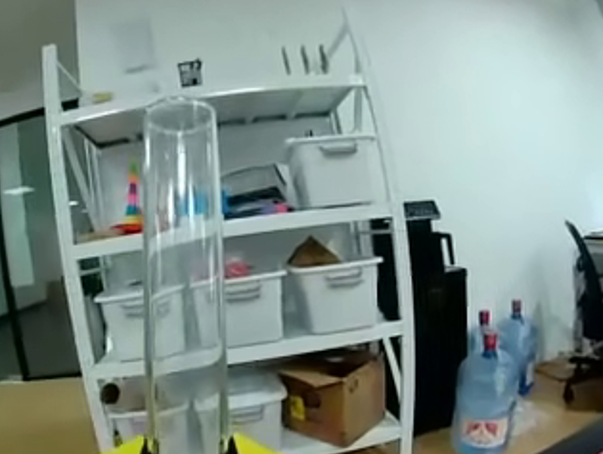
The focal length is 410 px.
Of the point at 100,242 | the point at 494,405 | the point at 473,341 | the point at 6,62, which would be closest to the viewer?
the point at 100,242

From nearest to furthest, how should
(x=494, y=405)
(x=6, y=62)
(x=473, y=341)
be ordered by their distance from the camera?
(x=494, y=405) → (x=473, y=341) → (x=6, y=62)

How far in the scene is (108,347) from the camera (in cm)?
135.1

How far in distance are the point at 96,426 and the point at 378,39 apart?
221.3 cm

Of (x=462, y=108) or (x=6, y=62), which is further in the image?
(x=6, y=62)

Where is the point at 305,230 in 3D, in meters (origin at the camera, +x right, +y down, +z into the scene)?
(0.017, 0.016, 1.772)

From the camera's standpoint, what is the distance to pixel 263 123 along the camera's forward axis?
5.915 feet

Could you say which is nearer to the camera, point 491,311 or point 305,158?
point 305,158

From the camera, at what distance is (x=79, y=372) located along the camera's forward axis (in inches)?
108.11

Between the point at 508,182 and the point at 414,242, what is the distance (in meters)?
0.845

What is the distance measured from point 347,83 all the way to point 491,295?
55.54 inches

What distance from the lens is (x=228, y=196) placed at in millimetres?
1404

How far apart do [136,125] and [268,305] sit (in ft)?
2.838

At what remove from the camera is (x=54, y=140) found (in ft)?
3.819

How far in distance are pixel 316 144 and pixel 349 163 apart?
124 mm

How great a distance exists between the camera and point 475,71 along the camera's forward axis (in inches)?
82.63

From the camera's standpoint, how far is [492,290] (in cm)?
208.5

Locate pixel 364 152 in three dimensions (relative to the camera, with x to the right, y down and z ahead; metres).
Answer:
(0.219, -0.253, 1.347)

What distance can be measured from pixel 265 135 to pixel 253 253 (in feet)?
1.776

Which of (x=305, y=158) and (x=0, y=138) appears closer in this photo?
(x=305, y=158)

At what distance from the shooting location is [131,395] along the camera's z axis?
119.9 centimetres

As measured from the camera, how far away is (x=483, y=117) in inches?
82.80

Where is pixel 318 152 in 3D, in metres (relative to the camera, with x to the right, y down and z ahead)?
(0.063, -0.246, 1.327)
